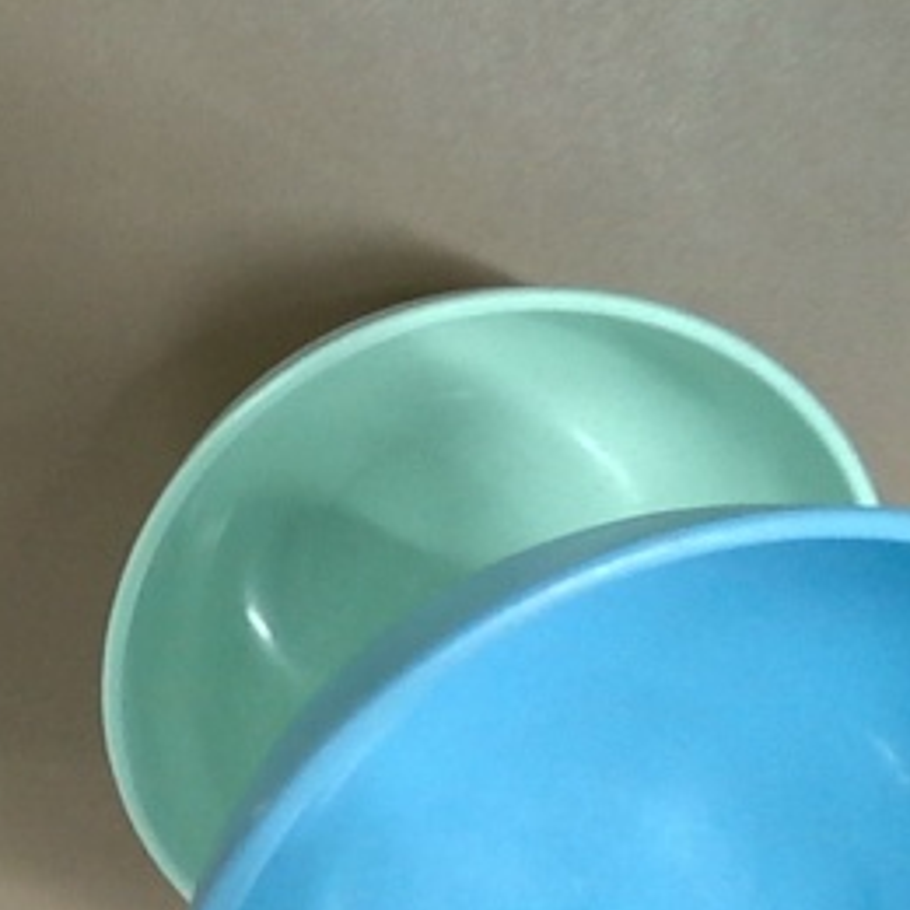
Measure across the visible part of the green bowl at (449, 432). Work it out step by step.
Actual size: about 12.4 cm
Edges: (107, 701), (738, 339)
Apparent size = sqrt((738 - 107)^2 + (701 - 339)^2) = 727 px
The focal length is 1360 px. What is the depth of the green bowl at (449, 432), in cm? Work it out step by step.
Depth = focal length * actual size / apparent size = 1360 * 12.4 / 727 = 23.2 cm
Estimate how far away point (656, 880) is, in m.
0.183
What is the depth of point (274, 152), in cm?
24.4
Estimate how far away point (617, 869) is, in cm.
18.3
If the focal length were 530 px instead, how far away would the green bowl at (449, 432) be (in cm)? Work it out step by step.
Depth = focal length * actual size / apparent size = 530 * 12.4 / 727 = 9.0 cm
